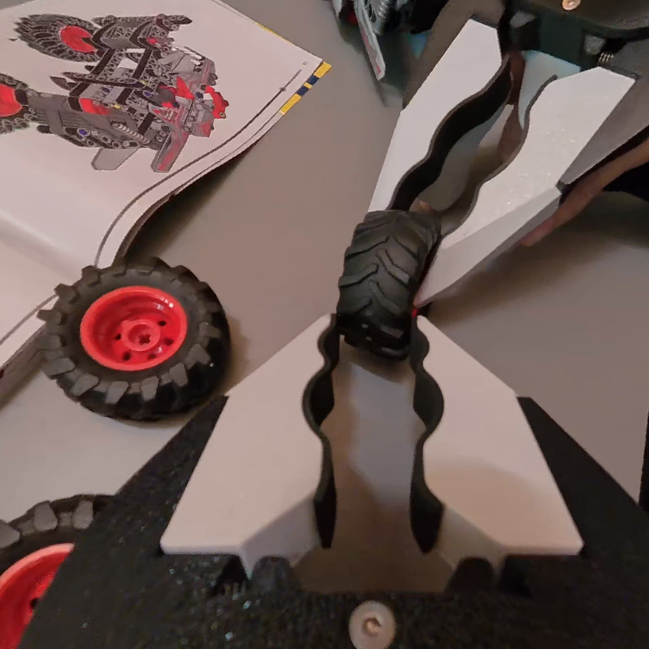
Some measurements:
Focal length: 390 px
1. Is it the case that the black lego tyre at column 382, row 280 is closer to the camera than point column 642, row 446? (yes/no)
Yes.
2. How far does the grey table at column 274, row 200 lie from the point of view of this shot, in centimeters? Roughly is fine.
Looks like 20cm.
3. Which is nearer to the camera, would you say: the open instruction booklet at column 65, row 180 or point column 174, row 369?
That would be point column 174, row 369.
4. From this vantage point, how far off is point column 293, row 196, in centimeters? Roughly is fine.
20cm, roughly.
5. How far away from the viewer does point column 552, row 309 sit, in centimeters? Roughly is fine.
19cm, roughly.
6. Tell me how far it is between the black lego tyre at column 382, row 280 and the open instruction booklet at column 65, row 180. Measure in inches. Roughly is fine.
Best guess: 5in.
